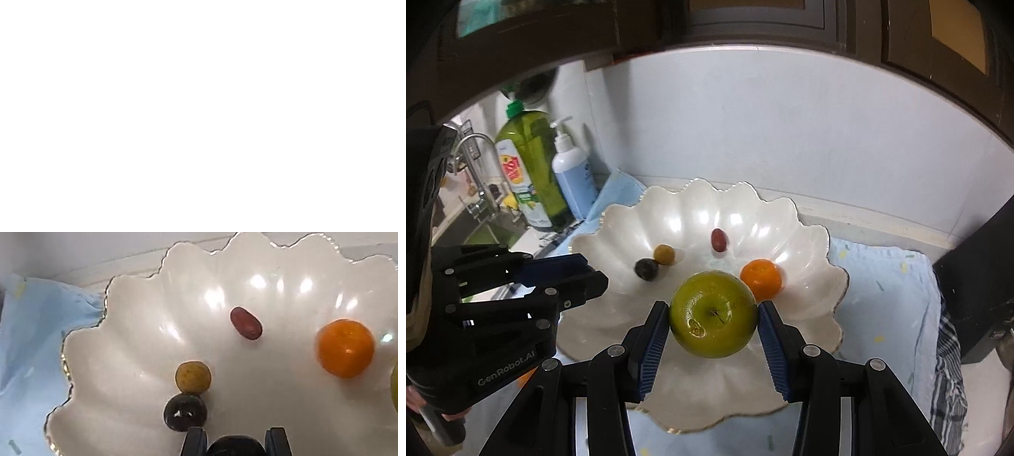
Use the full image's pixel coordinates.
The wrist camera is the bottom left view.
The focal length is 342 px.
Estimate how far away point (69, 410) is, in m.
0.180
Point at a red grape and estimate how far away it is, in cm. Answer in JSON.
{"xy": [246, 323], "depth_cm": 27.9}
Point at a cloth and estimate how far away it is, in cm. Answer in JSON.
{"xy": [29, 334], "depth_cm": 25.7}
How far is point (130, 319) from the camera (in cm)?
24.6
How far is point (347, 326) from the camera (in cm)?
24.4
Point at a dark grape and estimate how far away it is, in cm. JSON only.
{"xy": [185, 412], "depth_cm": 21.6}
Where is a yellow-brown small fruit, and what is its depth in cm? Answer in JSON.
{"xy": [192, 377], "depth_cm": 23.4}
